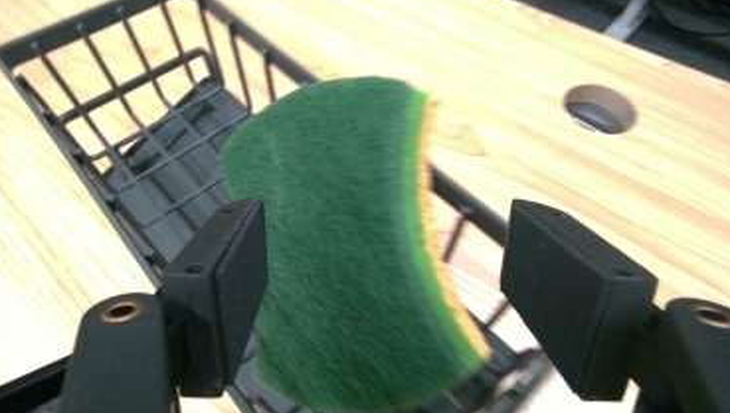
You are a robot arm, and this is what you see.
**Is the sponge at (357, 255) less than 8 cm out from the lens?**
no

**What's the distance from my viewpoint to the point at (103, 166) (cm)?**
27.0 cm

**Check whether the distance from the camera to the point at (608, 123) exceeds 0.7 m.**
no

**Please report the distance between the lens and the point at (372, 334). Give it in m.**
0.116 m

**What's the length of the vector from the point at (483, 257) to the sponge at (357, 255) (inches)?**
5.5 in

